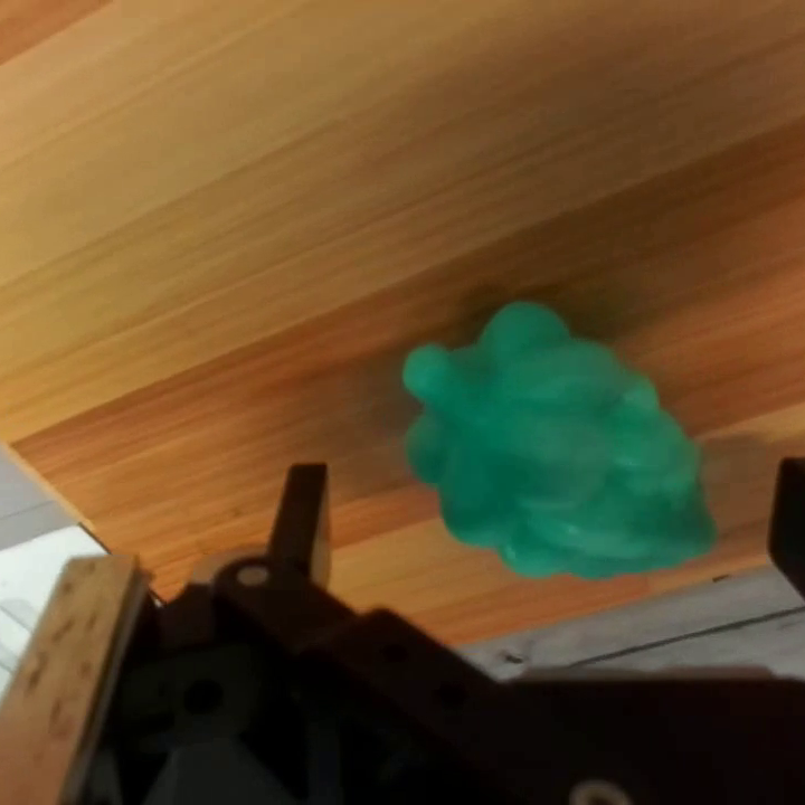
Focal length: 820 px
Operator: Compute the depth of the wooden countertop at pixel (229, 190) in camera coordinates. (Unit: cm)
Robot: 13.6 centimetres
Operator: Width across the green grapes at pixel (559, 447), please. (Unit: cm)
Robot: 4.0 centimetres
